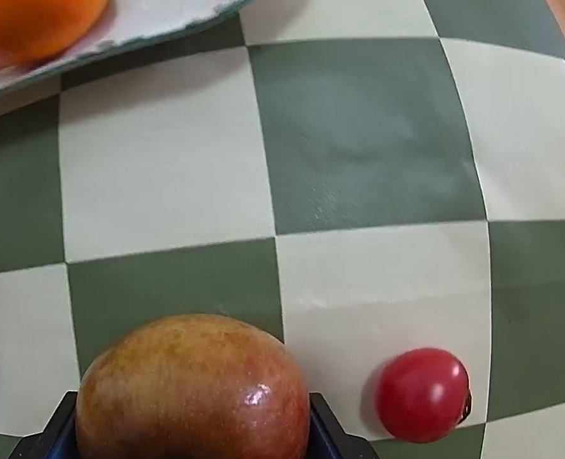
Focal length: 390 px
What's the distance from my viewpoint to point 349,219?
A. 13 cm B. 25 cm
A. 13 cm
the depth at point 184,46?
A. 6 cm B. 14 cm C. 30 cm D. 3 cm
B. 14 cm
What's the straight distance from point 349,219 over to point 228,299?
A. 3 cm B. 5 cm
B. 5 cm
